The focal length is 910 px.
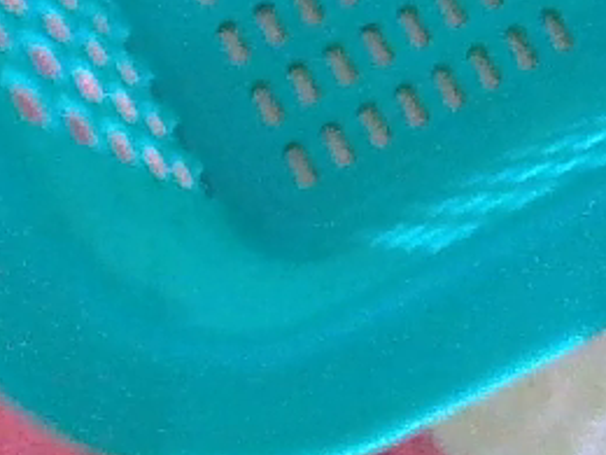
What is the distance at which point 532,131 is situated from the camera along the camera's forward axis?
194 millimetres

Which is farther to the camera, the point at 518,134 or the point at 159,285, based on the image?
the point at 518,134

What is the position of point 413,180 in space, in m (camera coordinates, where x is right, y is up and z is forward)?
(0.023, 0.009, 0.192)

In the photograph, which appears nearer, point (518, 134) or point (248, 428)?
point (248, 428)

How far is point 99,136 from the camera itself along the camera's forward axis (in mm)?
127

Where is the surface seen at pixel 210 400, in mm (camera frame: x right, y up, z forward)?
(-9, -16, 85)

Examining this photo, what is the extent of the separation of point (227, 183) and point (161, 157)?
33mm

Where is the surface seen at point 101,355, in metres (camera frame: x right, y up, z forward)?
(-0.019, -0.012, 0.086)

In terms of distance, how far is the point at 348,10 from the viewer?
20.2 centimetres

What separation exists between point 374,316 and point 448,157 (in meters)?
0.11

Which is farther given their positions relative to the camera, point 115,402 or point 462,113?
point 462,113

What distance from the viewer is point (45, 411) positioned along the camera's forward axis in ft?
0.28

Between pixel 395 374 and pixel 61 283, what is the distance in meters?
0.03

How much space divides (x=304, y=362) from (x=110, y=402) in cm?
1.9

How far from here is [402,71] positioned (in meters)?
0.20

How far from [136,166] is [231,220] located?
55 millimetres

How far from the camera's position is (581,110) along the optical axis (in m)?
0.20

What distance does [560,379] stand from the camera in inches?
7.43

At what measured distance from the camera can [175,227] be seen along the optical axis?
0.13 meters

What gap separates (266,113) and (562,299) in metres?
0.12

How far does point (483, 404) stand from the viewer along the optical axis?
0.617 feet
